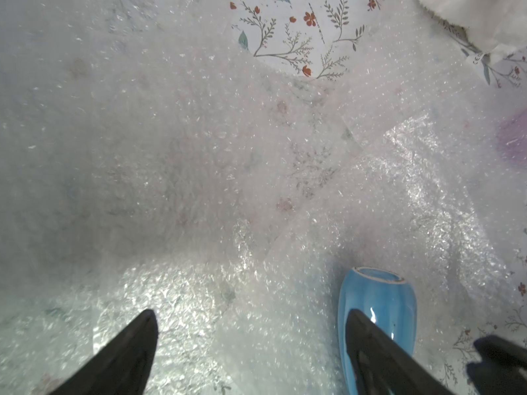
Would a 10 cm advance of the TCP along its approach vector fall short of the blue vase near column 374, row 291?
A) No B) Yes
A
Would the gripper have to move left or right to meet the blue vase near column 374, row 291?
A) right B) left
A
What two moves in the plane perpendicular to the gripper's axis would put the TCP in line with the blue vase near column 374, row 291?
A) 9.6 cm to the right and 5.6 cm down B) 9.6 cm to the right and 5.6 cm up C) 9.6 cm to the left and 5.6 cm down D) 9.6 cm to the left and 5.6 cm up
A
